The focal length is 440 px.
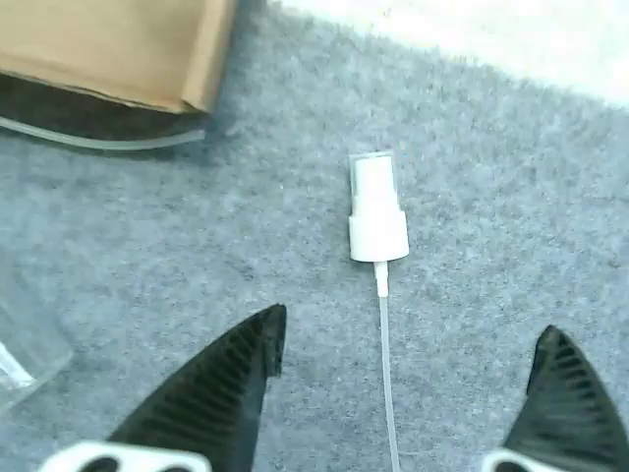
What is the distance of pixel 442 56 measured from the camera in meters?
0.176

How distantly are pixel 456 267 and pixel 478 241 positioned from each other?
1.5cm

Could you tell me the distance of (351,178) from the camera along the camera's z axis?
18.2 cm

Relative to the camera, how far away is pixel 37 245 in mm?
176

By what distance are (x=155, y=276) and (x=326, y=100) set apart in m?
0.100

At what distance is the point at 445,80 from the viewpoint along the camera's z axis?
0.584 ft

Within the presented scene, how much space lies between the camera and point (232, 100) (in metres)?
0.172

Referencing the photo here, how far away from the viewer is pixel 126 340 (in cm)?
18.8

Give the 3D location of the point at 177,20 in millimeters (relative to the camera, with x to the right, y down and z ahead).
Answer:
(-55, -80, 164)

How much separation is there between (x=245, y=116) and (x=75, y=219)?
7.8 cm

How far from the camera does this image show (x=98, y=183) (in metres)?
0.173

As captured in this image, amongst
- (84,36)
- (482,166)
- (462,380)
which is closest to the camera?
(84,36)

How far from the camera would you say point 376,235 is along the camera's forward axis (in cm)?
16.9

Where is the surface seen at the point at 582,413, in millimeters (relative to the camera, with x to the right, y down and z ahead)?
(48, 33, 83)

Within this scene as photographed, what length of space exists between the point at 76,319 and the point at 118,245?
0.037 meters

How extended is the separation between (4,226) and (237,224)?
0.295 ft

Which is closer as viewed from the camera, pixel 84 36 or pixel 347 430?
pixel 84 36

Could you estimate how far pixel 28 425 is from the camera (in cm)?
19.3

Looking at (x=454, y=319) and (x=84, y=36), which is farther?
(x=454, y=319)

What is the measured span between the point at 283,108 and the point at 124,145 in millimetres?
63

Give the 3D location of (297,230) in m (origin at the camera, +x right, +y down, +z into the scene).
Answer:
(-0.012, -0.003, 0.184)

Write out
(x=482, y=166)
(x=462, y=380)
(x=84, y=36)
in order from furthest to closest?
(x=462, y=380) → (x=482, y=166) → (x=84, y=36)

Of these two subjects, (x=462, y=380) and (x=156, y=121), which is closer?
(x=156, y=121)
